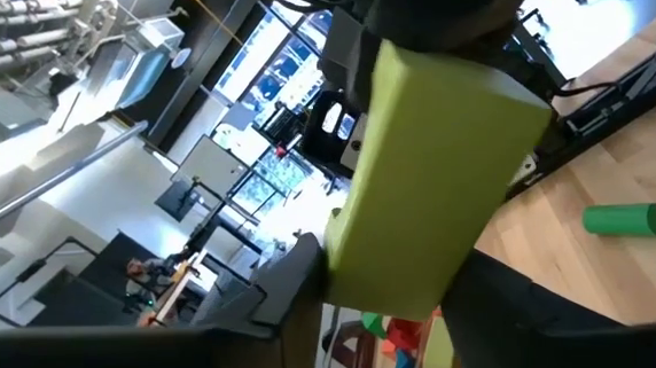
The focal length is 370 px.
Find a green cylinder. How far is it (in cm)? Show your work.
Pixel: (632, 219)
Opposite edges: (624, 205), (624, 235)
Apparent size = 235 − 205 = 30 px
Physical size ≈ 2.9 cm
Distance = focal length × physical size ÷ apparent size = 370 × 2.9 ÷ 30 = 35.8 cm
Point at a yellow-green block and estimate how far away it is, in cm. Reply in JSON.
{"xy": [459, 119], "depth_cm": 6.8}
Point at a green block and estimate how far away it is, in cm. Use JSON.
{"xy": [377, 326], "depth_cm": 44.6}
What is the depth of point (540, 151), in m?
0.512
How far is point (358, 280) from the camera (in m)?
0.091
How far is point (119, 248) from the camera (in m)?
3.933
